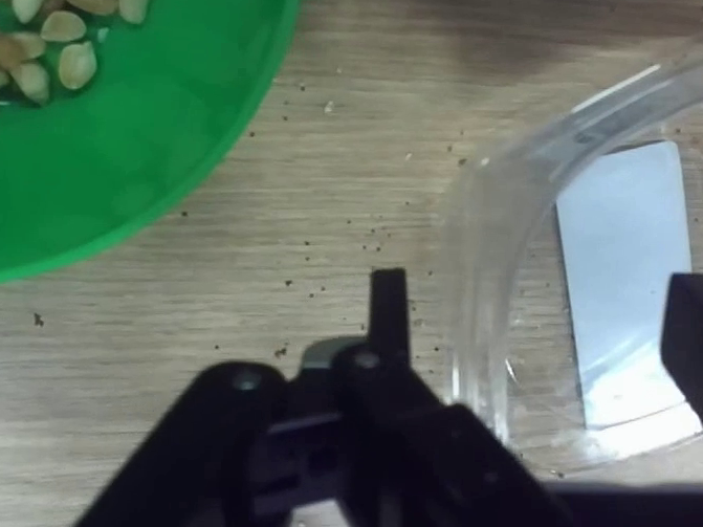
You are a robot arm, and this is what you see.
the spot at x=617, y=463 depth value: 0.284 m
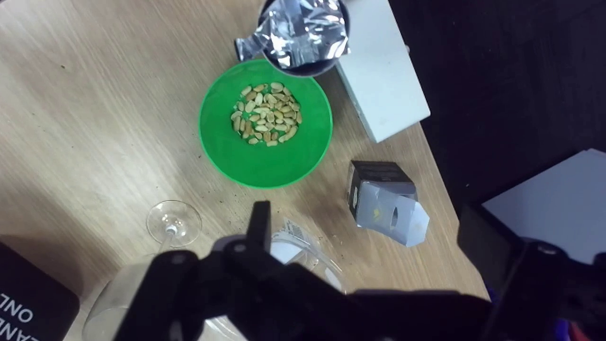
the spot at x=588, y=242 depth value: 1.085 m
